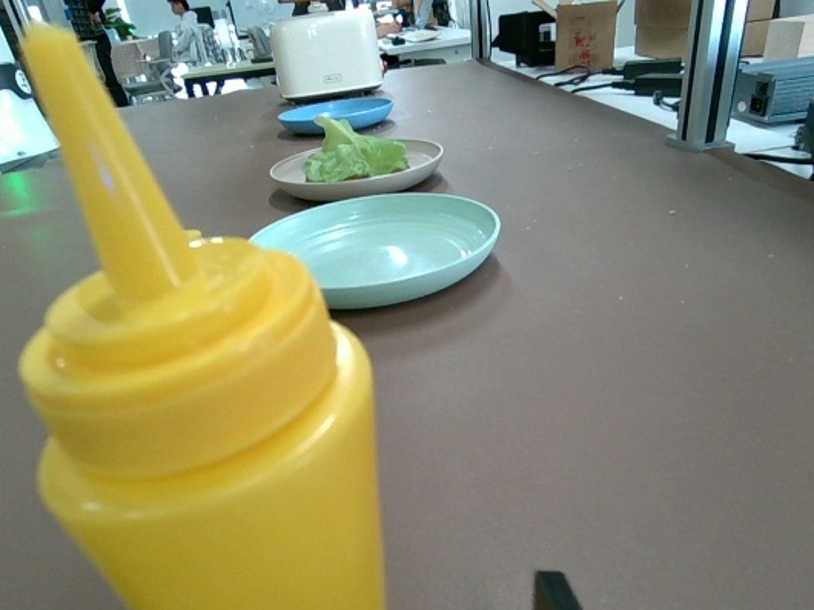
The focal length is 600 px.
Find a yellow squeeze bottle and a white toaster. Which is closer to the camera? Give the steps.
Yellow squeeze bottle: at (200, 395), depth ≈ 6.0 cm
White toaster: at (327, 53), depth ≈ 127.3 cm
Compare the depths: 6.0 < 127.3
Closer: yellow squeeze bottle
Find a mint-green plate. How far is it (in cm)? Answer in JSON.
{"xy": [381, 249], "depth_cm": 48.2}
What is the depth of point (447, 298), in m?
0.408
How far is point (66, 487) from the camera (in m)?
0.068
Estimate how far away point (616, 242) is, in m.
0.464
